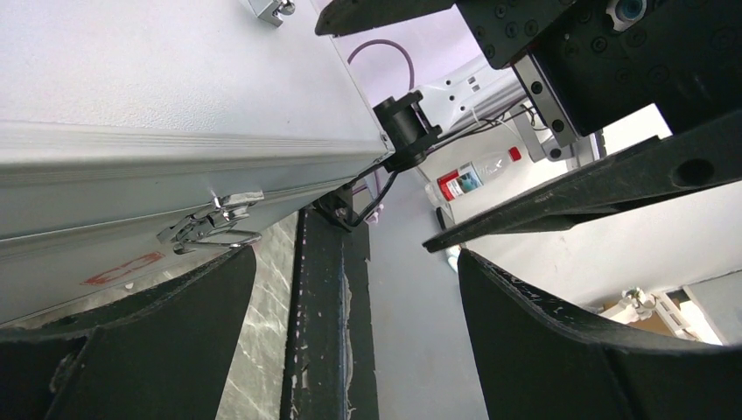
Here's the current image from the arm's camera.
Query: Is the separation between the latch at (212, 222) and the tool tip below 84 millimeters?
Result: yes
